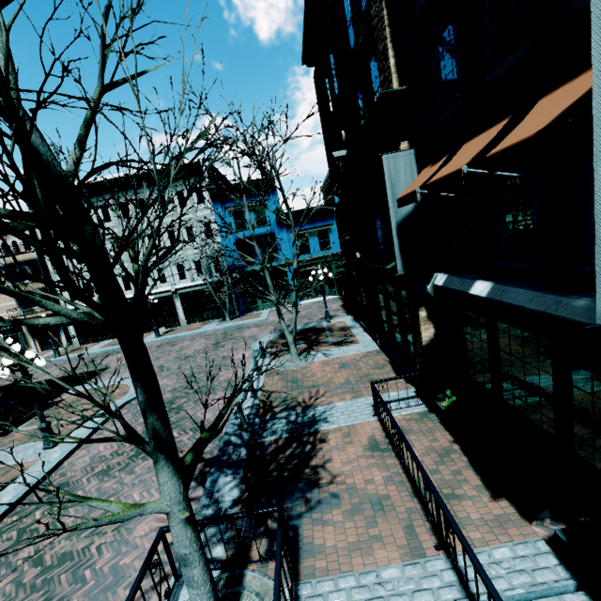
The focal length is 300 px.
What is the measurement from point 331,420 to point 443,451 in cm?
304

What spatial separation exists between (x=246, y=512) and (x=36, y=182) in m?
5.18

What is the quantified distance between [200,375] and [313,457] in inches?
355

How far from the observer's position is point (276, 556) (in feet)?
13.4

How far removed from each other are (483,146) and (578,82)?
3.90 feet

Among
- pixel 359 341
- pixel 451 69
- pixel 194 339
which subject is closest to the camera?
pixel 451 69

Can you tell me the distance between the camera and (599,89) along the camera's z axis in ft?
7.55

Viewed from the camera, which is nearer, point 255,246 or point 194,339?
point 255,246

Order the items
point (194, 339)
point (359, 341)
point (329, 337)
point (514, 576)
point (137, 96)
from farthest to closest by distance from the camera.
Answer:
point (194, 339)
point (329, 337)
point (359, 341)
point (514, 576)
point (137, 96)

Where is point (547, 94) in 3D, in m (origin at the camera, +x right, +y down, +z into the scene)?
(2.90, -2.42, 3.52)

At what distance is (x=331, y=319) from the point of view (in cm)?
1917

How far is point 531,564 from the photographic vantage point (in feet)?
14.1

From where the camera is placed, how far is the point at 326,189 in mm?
17234

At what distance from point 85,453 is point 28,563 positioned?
3.97 m

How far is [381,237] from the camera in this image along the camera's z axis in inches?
452

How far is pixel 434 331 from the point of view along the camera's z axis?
809 cm

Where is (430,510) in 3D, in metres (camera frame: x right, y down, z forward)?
(2.36, 3.80, 5.45)

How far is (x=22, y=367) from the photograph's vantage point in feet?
32.2

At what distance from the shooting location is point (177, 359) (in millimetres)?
18125

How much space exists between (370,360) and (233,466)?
22.3 ft

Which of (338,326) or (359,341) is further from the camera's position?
(338,326)

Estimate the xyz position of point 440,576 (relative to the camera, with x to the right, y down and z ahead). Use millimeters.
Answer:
(2049, 4023, 4387)

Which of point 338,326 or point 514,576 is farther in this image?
point 338,326
